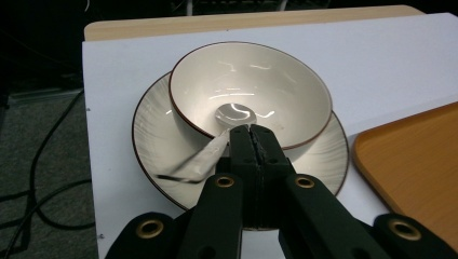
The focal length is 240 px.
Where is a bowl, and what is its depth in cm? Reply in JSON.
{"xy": [245, 73], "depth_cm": 21.1}
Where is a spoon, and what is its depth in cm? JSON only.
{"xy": [234, 116], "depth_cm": 20.0}
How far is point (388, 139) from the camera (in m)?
0.26
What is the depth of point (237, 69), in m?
0.21
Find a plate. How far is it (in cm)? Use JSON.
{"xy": [164, 148], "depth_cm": 19.6}
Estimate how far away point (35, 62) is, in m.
1.02
